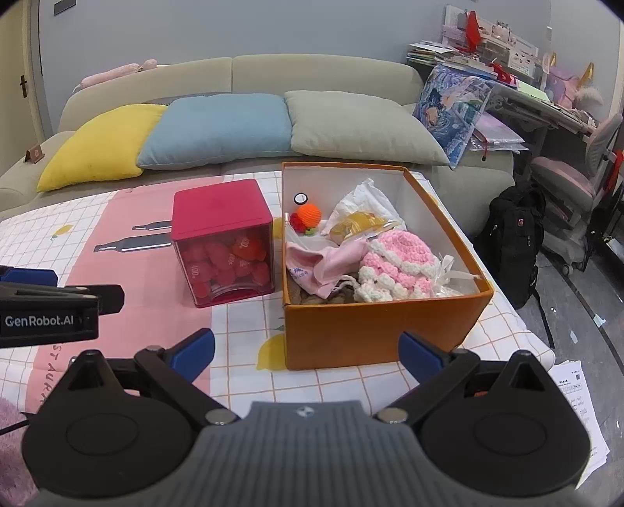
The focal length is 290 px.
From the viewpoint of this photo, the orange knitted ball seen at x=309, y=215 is 18.9 inches away.
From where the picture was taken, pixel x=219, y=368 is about 12.2 inches away.
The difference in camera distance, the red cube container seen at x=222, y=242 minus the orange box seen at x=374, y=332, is 2.3 inches.
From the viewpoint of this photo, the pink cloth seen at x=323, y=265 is 11.3 inches away.
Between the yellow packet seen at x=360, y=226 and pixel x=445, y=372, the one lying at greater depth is the yellow packet seen at x=360, y=226.
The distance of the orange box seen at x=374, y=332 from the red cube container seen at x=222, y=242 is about 7.7 inches.
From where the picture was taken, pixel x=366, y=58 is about 47.6 inches away.
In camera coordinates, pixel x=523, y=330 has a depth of 14.4 inches.
